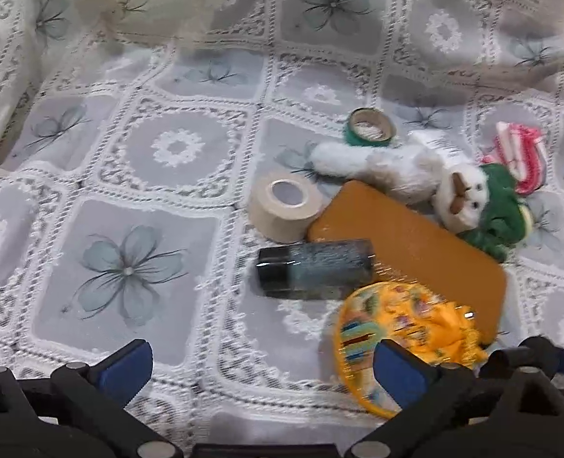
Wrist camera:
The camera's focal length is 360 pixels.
how about the surface at (440,418), is it farther than 11 centimetres from the camera
Return a boolean. False
Give a pixel on the green tape roll, and its distance along the optical axis in centimeters. (370,127), 35 centimetres
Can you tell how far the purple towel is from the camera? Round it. Not in view
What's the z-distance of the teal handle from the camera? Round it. Teal handle not visible
Point to a dark bottle. (316,266)
